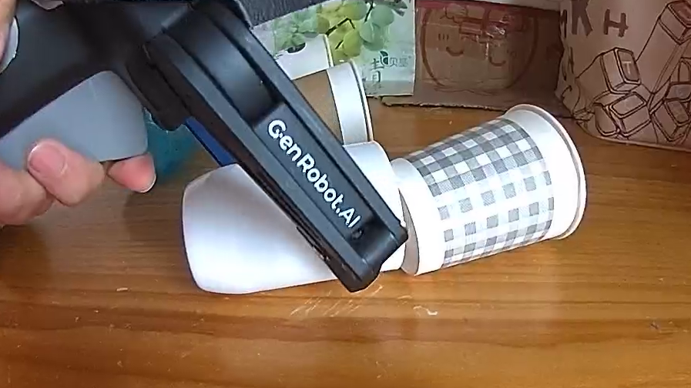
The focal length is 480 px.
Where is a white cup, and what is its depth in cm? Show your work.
Pixel: (503, 185)
Endpoints: (469, 129), (502, 251)
Size in the image = √((502 - 469)² + (251 - 129)²) = 126 px
True size ≈ 5.7 cm
Depth = focal length · true size / size in the image = 480 · 5.7 / 126 = 21.7 cm
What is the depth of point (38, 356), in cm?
17.6
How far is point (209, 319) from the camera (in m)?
0.200
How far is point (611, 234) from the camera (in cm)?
25.5
